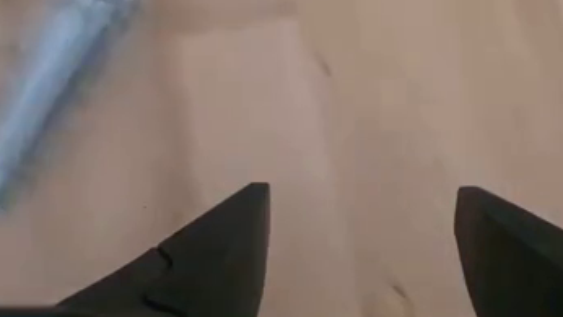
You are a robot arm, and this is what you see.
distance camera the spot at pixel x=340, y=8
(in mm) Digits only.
175
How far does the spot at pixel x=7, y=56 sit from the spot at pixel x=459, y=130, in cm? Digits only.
14.7
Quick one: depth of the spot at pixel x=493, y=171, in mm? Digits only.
167
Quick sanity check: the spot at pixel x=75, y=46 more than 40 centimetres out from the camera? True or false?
False.
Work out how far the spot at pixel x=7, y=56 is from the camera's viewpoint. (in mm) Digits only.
172
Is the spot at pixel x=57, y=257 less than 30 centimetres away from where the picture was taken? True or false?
True.
